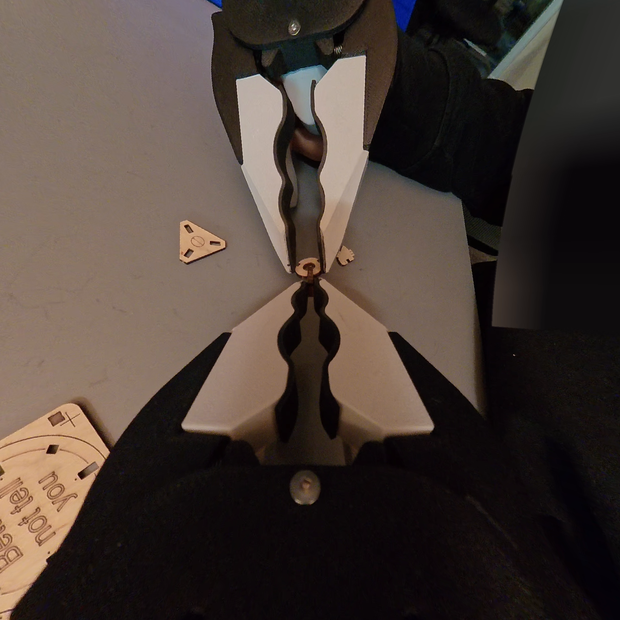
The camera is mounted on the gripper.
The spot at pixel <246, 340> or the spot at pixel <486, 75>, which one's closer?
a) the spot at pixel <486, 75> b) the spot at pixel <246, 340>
b
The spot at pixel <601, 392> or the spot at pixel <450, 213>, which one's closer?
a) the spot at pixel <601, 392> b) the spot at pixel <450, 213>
a
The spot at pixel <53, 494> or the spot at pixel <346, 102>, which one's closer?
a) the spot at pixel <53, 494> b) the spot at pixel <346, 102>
a
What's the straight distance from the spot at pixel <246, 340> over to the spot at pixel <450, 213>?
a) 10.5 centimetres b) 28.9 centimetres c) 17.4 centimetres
b
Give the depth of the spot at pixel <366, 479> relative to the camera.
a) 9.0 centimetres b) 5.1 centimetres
b
